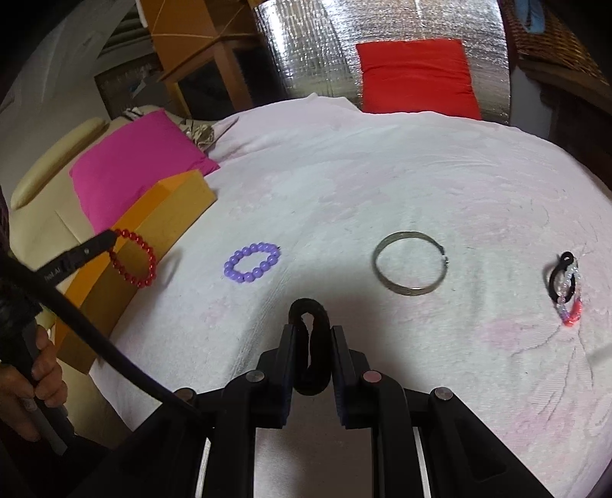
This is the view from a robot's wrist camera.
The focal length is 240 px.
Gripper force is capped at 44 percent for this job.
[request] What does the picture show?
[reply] Two grippers, one of them hand-held, are working with bracelets and bands over a pale cloth, with cushions in the background.
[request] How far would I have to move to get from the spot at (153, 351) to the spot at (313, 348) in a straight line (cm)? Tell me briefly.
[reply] The 3D distance between the spot at (153, 351) and the spot at (313, 348) comes to 19.5cm.
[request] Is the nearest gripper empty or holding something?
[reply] It is holding a black loop between its jaws.
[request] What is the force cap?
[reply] 44 percent
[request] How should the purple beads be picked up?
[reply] Gently, without stretching the string.
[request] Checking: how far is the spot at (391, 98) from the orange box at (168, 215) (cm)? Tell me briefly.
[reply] Taking depth into account, the spot at (391, 98) and the orange box at (168, 215) are 71.0cm apart.
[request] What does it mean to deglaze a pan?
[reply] Loosening browned bits with liquid
